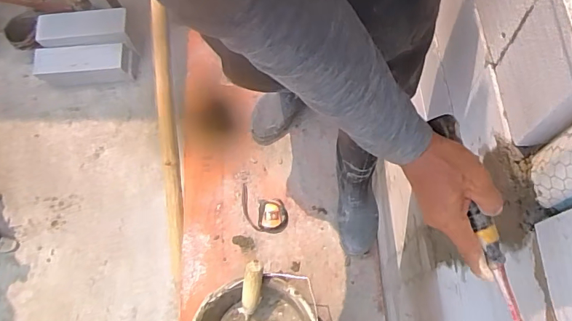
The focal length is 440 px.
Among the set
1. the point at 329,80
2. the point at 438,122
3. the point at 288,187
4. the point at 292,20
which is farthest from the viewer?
the point at 288,187

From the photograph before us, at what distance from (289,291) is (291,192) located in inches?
11.18

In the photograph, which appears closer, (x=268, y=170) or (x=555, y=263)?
(x=555, y=263)

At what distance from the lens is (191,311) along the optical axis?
104.3 cm

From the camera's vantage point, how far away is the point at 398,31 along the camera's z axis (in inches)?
21.06

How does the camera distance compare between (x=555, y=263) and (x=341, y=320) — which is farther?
(x=341, y=320)

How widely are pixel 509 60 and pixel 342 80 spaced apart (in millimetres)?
313

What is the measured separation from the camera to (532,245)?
522 millimetres

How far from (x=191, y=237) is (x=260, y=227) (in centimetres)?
17.1

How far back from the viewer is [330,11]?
1.099 feet

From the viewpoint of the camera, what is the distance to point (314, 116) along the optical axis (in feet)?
3.70

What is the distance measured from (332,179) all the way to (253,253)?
0.847 feet

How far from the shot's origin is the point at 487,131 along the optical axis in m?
0.62

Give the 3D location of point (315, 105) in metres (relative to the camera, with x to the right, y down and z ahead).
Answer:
(0.027, -0.049, 0.386)

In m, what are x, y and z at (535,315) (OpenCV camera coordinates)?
(0.306, 0.190, 0.513)

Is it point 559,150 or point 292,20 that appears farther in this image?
point 559,150

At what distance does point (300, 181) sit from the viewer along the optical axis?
1086 millimetres

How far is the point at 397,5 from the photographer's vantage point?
50.6 centimetres

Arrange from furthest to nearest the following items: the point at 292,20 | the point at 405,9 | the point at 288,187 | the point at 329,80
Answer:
the point at 288,187, the point at 405,9, the point at 329,80, the point at 292,20

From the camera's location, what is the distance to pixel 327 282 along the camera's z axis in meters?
1.01

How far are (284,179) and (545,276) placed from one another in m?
0.68

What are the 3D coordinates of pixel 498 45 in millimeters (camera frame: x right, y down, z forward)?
(288, -156, 561)

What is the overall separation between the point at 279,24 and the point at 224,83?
2.940 feet
